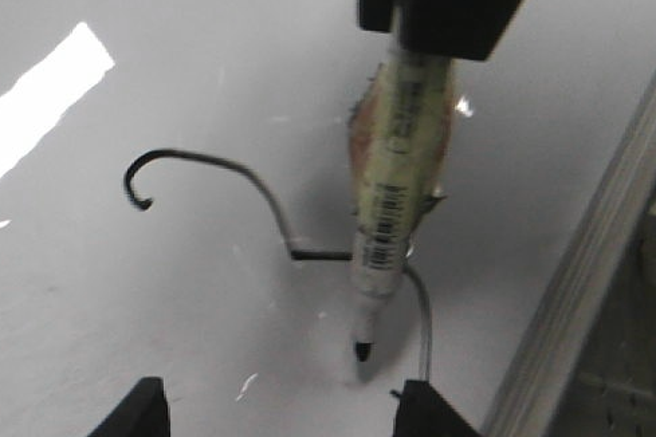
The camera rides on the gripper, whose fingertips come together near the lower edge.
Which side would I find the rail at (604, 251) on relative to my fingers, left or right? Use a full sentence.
In the photo, the rail at (604, 251) is found to the right of the gripper.
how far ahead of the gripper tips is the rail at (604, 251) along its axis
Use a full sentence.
Counting only the direction the gripper points, the rail at (604, 251) is ahead of the jaw tips by 12.3 cm.
